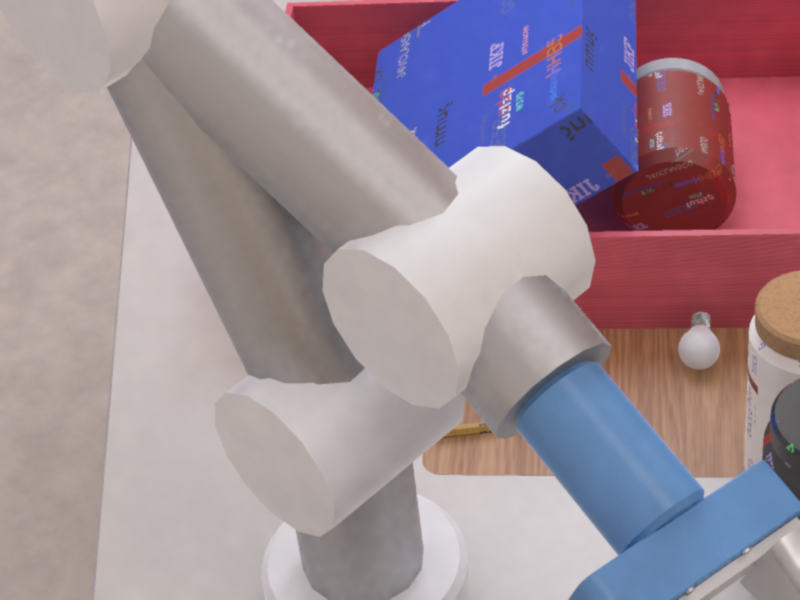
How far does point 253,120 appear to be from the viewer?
2.773 ft

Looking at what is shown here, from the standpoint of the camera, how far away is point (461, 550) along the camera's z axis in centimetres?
103.4

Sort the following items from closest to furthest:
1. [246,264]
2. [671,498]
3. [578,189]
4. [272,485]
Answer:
[671,498], [246,264], [272,485], [578,189]

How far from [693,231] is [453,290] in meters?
0.35

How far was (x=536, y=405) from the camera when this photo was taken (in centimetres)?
84.0

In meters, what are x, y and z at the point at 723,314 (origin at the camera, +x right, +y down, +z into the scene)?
(0.197, 0.009, 1.183)

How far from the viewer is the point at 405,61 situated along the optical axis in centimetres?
131.7

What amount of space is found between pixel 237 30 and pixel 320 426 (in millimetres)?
191

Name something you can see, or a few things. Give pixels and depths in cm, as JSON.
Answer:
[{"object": "bulb", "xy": [699, 343], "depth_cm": 115.0}]

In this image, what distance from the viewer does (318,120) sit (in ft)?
2.77

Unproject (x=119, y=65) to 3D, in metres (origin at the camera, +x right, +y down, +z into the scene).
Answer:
(-0.121, -0.101, 0.838)

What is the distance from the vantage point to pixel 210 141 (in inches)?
34.23

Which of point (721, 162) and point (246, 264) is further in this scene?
point (721, 162)

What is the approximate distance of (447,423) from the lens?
0.96 metres

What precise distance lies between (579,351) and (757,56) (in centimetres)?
58.4

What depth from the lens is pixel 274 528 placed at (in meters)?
1.10

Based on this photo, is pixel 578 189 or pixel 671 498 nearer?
pixel 671 498

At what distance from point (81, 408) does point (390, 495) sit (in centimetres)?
148.8
